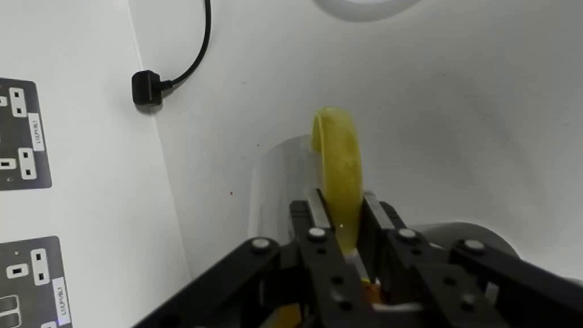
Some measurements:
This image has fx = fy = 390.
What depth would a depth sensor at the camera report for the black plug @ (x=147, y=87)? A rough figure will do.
0.55 metres

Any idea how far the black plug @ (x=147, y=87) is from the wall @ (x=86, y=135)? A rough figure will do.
0.11 metres

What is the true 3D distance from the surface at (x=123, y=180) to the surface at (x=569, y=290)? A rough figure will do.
0.52 metres

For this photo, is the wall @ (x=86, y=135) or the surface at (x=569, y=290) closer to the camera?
the surface at (x=569, y=290)

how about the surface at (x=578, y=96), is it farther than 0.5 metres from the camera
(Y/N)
N

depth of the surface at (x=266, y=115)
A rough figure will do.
0.45 metres

